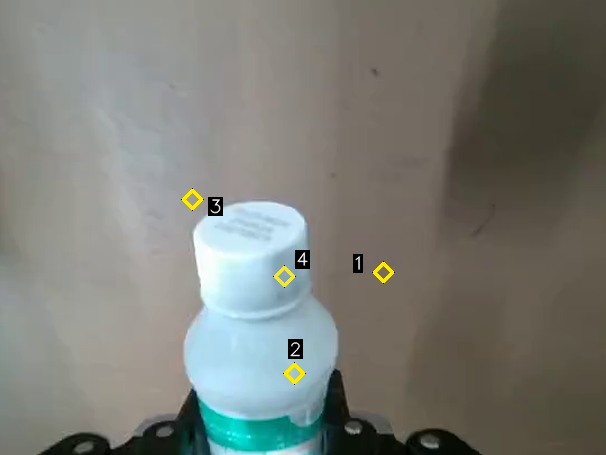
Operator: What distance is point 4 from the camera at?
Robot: 111 millimetres from the camera.
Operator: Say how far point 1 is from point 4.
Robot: approx 153 millimetres
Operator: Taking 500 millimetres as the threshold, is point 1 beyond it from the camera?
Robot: No
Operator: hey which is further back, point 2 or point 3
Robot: point 3
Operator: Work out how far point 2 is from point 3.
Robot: Around 161 millimetres.
